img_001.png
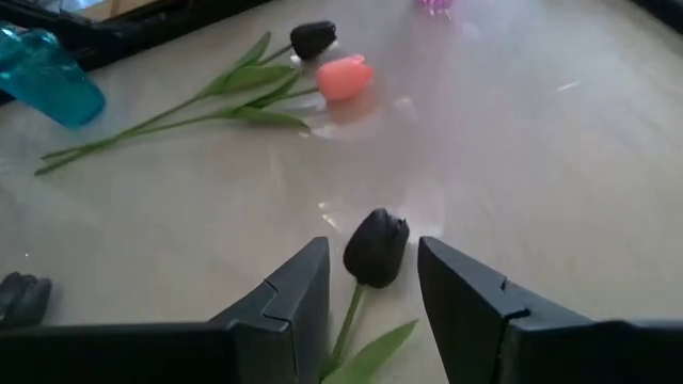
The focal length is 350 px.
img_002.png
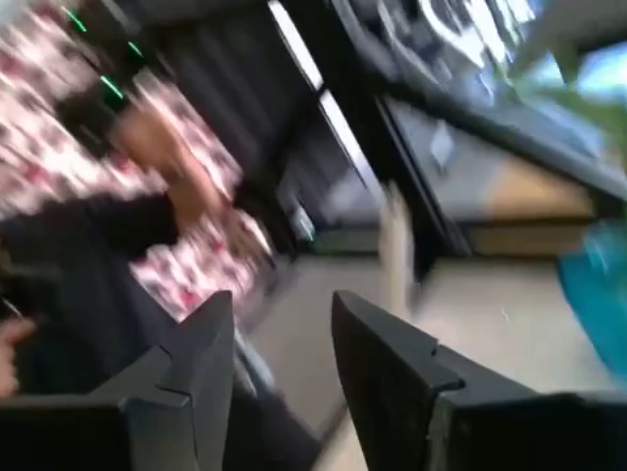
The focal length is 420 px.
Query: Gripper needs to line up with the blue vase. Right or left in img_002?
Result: Right.
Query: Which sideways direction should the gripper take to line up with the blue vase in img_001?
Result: Left.
